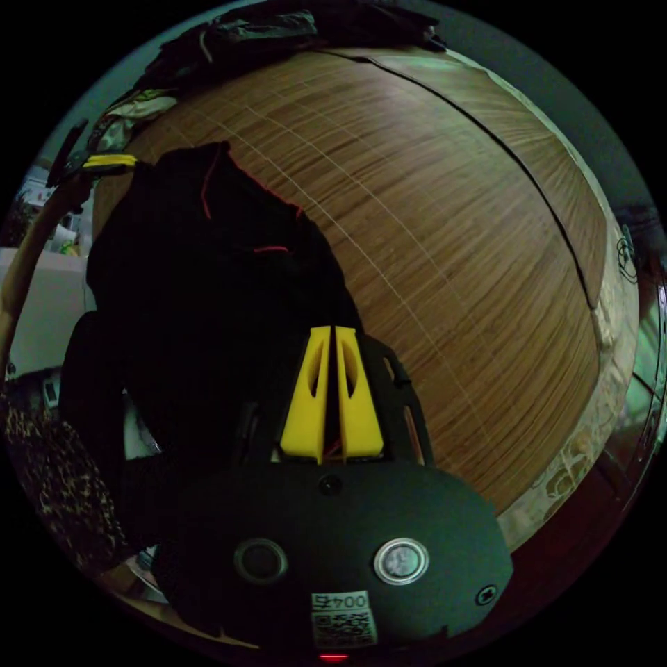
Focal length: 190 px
1. Please report the distance between the lens and pixel (453, 196). A rough figure will do.
Approx. 16 cm.
2. Quick one: depth of pixel (431, 368)? A rough figure will do.
Approx. 18 cm.
3. Judge whether pixel (297, 295) lies more than 30 cm away from the camera. Answer yes or no.
No.
4. Find the distance between pixel (304, 260) and the camera. A rough figure will do.
Approx. 16 cm.
